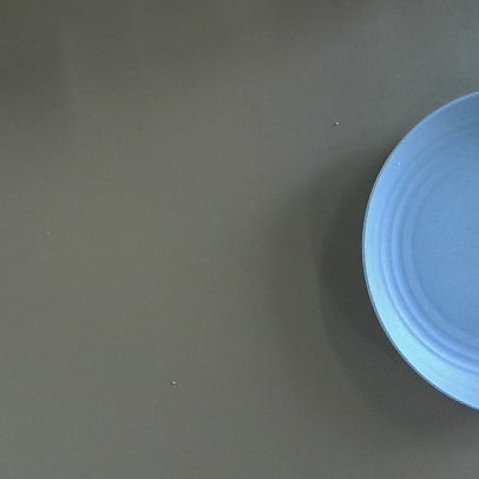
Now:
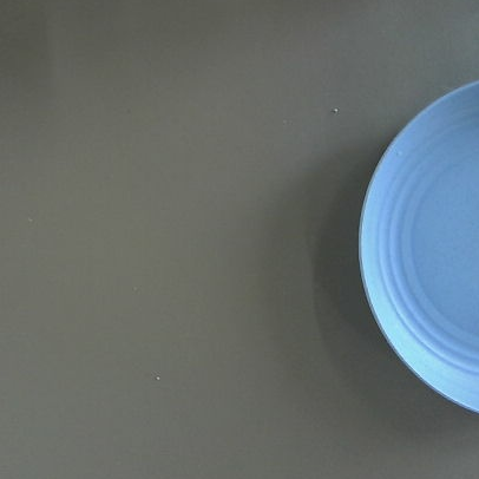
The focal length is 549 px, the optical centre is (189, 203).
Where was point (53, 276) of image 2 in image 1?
[70, 286]
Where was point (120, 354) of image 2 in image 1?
[136, 360]
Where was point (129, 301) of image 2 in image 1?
[143, 309]
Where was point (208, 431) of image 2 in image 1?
[221, 433]
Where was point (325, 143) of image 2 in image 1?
[327, 154]
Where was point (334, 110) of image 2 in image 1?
[335, 123]
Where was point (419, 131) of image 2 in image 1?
[417, 142]
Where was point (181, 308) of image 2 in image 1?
[193, 315]
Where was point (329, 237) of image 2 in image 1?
[333, 244]
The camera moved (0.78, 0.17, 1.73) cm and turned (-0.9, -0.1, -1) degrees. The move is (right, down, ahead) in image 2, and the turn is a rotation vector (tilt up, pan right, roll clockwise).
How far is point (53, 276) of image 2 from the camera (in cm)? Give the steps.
In image 1: (70, 286)
Lens distortion: small
Corrected for the turn = (70, 286) rotated by (0.9, 0.1, 1) degrees = (70, 275)
Parallax in x = 70 − 53 = 17 px
Pixels from centre = 70 − 189 = -119 px
Depth = (focal length × move right − pixels from centre × move ahead) / parallax = (549 × 0.78 − (-119) × 1.73) / 17 = (428.22 − (-205.87)) / 17 = 634.09 / 17 = 37.3 cm
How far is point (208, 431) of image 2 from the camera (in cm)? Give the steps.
In image 1: (221, 433)
Lens distortion: small
Corrected for the turn = (221, 433) rotated by (0.9, 0.1, 1) degrees = (218, 423)
Parallax in x = 218 − 208 = 10 px
Pixels from centre = 218 − 189 = 29 px
Depth = (focal length × move right − pixels from centre × move ahead) / parallax = (549 × 0.78 − 29 × 1.73) / 10 = (428.22 − 50.17) / 10 = 378.05 / 10 = 37.8 cm
